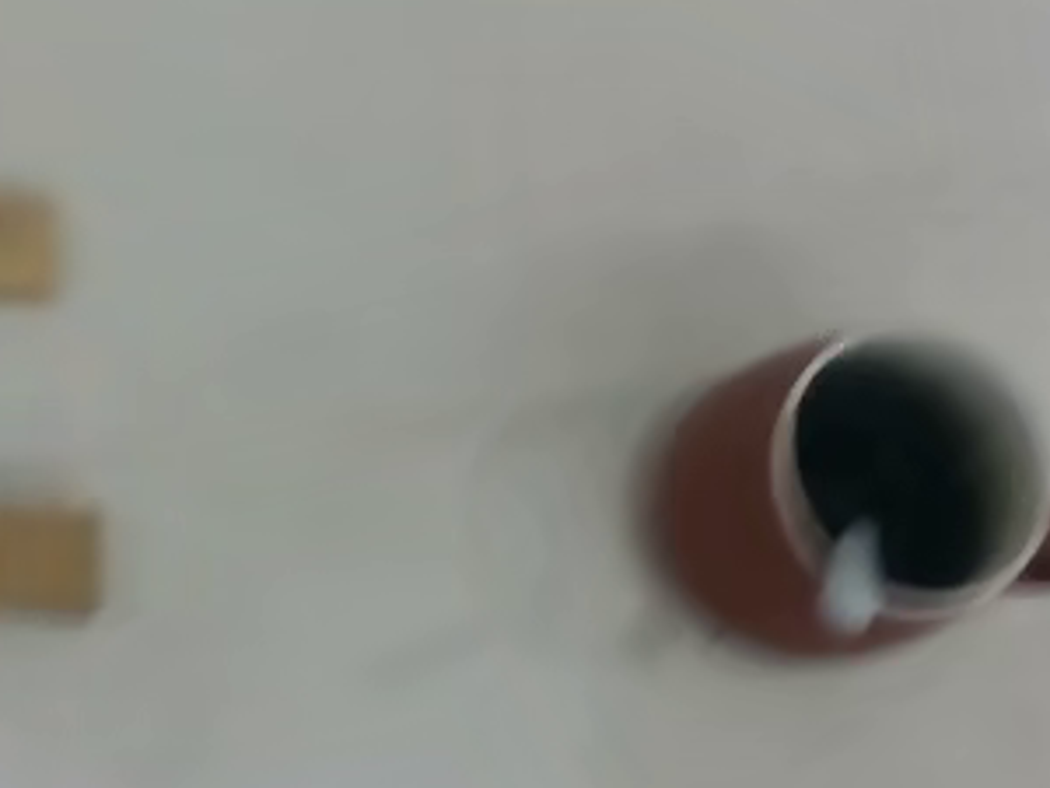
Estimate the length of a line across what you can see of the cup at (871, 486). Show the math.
Actual size ≈ 11.3 cm
Edge pixels: (659, 555), (1039, 432)
Apparent size = √((1039 - 659)² + (555 - 432)²) = 399 px
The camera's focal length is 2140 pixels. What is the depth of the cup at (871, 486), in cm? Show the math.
Depth = focal length · actual size / apparent size = 2140 · 11.3 / 399 = 60.6 cm
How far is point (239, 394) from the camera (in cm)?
63.6
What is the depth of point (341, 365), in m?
0.64
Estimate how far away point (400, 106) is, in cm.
65.8
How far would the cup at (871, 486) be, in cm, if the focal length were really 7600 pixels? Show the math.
Depth = focal length · actual size / apparent size = 7600 · 11.3 / 399 = 215.2 cm
